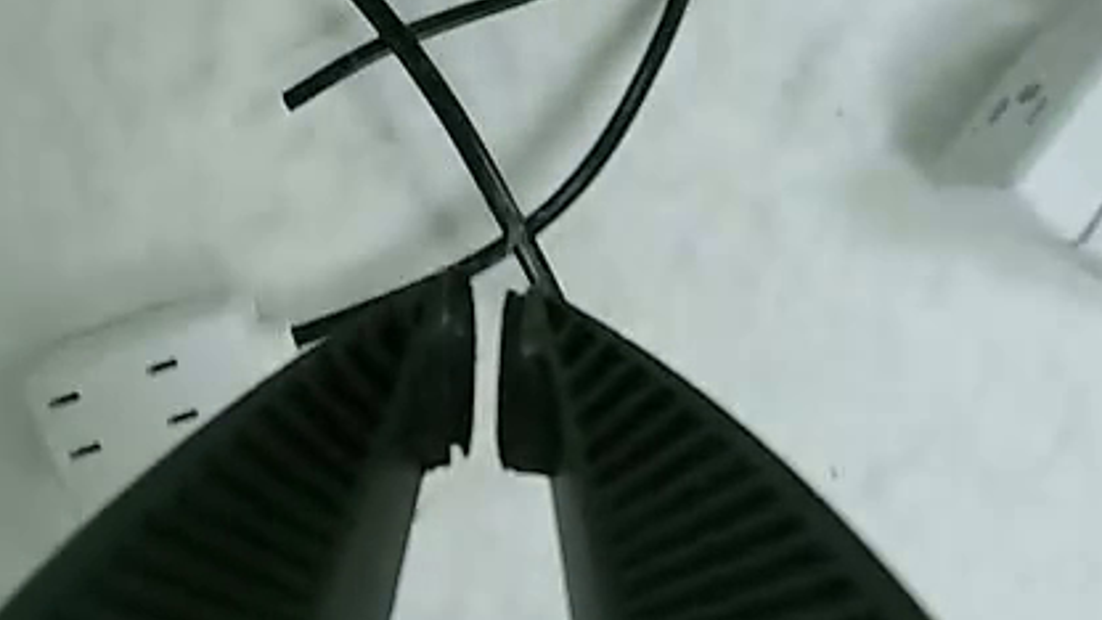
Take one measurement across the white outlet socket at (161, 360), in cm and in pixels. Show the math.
Real span ≈ 5.3 cm
Endpoints: (48, 450), (240, 299)
Apparent span = sqrt((240 - 48)^2 + (450 - 299)^2) = 244 px
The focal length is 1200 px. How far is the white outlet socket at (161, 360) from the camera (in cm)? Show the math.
Depth = focal length * real span / apparent span = 1200 * 5.3 / 244 = 26.1 cm
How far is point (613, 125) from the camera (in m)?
0.263
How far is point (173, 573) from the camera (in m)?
0.089
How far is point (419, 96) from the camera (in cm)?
26.7
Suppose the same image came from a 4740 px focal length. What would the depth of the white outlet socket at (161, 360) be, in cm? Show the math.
Depth = focal length * real span / apparent span = 4740 * 5.3 / 244 = 103.0 cm
